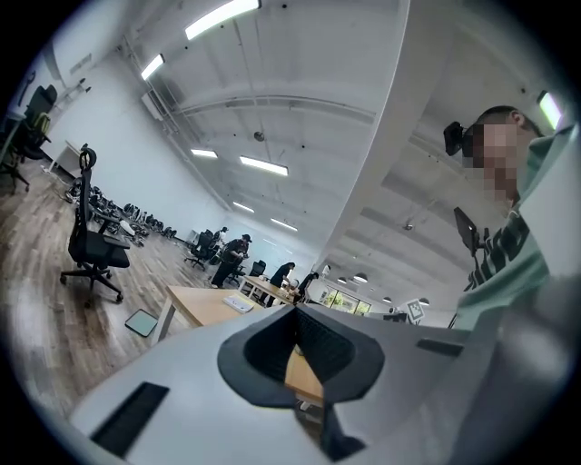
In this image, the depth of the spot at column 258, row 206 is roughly 6.6 meters.
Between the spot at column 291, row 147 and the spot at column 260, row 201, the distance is 4.0 meters.
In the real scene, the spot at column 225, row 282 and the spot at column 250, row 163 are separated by 3.5 meters, point to point.
